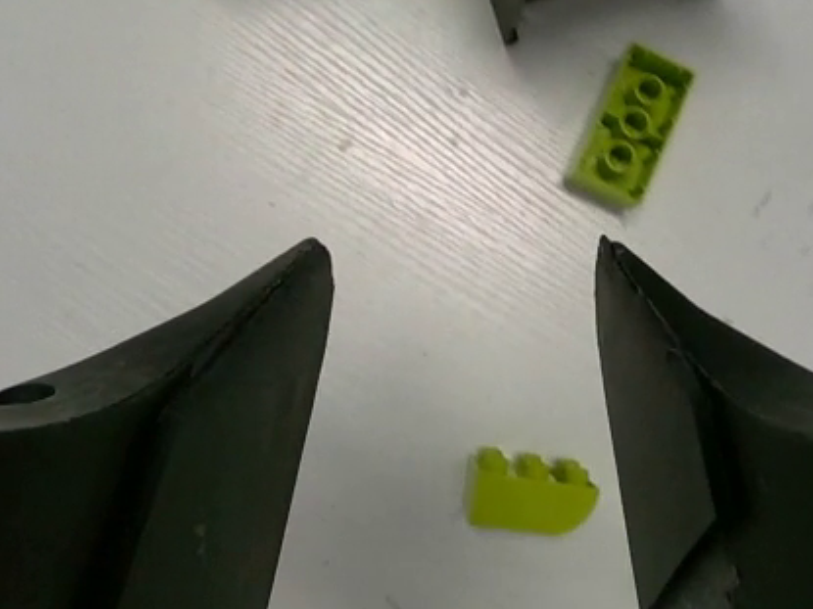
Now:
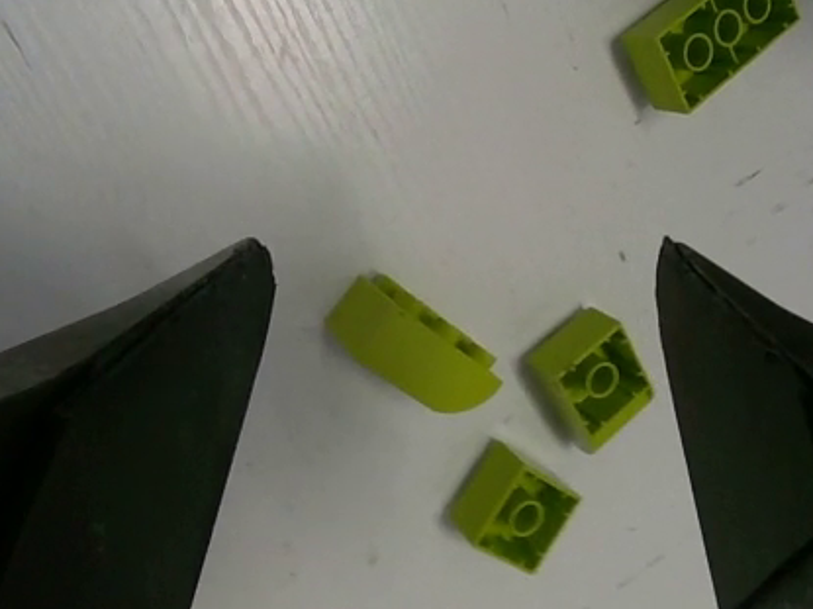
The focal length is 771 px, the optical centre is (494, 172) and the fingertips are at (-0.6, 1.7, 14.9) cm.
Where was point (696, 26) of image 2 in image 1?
[610, 137]
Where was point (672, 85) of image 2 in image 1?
[613, 192]
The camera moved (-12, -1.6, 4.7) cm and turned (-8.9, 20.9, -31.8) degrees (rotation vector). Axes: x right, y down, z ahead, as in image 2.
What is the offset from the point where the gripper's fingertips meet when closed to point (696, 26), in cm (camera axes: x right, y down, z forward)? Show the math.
Same point in image 1: (610, 137)
Lens distortion: small
Without the rotation = (610, 137) rotated by (8.9, -20.9, 31.8) degrees = (374, 10)
Parallax in x = 374 - 696 = -322 px
Pixels from centre = 374 - 494 = -120 px
Depth = (focal length × move right - pixels from centre × move ahead) / parallax = (771 × (-12) - (-120) × 4.7) / (-322) = (-9252 - (-564)) / (-322) = -8688 / (-322) = 27.0 cm
Right of the camera = (x - centre x) × depth / focal length = (696 - 494) × 27.0 / 771 = 7.1 cm
Down from the camera = (y - centre y) × depth / focal length = (26 - 172) × 27.0 / 771 = -5.1 cm
From the fingertips = (right, down, depth) - fingertips = (7.1, -5.1, 27.0) - (-0.6, 1.7, 14.9) = (7.7, -6.8, 12.1) cm
Between the fingers? no
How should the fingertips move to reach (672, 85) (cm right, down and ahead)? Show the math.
Same point in image 1: (613, 192)
Lens distortion: small
Without the rotation = (613, 192) rotated by (8.9, -20.9, 31.8) degrees = (347, 59)
Parallax in x = 347 - 672 = -325 px
Pixels from centre = 347 - 494 = -147 px
Depth = (focal length × move right - pixels from centre × move ahead) / parallax = (771 × (-12) - (-147) × 4.7) / (-325) = (-9252 - (-690.9)) / (-325) = -8561.1 / (-325) = 26.3 cm
Right of the camera = (x - centre x) × depth / focal length = (672 - 494) × 26.3 / 771 = 6.1 cm
Down from the camera = (y - centre y) × depth / focal length = (85 - 172) × 26.3 / 771 = -3.0 cm
From the fingertips = (right, down, depth) - fingertips = (6.1, -3.0, 26.3) - (-0.6, 1.7, 14.9) = (6.7, -4.7, 11.4) cm
Between the fingers? no
